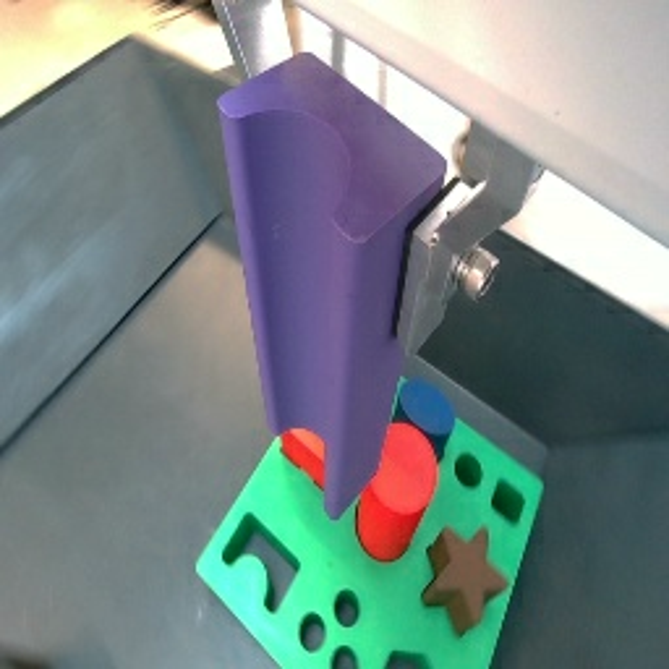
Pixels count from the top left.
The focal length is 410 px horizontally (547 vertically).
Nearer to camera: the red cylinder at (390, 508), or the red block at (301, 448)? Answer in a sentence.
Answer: That's the red cylinder.
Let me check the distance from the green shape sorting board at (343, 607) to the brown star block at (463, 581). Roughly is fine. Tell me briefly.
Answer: Around 12 centimetres, point to point.
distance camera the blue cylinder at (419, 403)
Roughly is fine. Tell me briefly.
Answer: 36 centimetres from the camera.
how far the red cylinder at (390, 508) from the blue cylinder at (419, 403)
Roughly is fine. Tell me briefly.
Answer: About 11 centimetres, straight-line.
